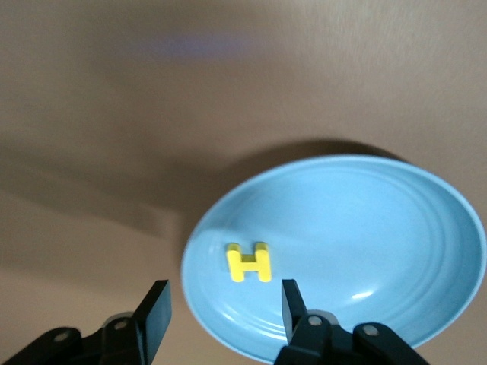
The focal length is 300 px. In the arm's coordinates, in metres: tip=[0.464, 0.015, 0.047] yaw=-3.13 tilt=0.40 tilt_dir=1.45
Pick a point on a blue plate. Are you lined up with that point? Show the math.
Blue plate: at (379, 242)
Where the gripper would land: (232, 236)
Offset right in the image ≈ 0.103 m
Offset up in the image ≈ -0.004 m
Image right, in the arm's axes = (cos(yaw), sin(yaw)) = (cos(-3.13), sin(-3.13)) = (-1.000, -0.012)
Image up, in the arm's axes = (-sin(yaw), cos(yaw)) = (0.012, -1.000)
Move = offset right × image right + offset up × image up = 0.103 × (-1.000, -0.012) + (-0.004) × (0.012, -1.000) = (-0.103, 0.003) m
New position = tip + move = (0.464, 0.015) + (-0.103, 0.003) = (0.361, 0.018) m
Distance to move = √((-0.103)² + 0.003²) = 0.103 m
Lined up (within 0.02 m)? 0.103 ≥ 0.02, so no
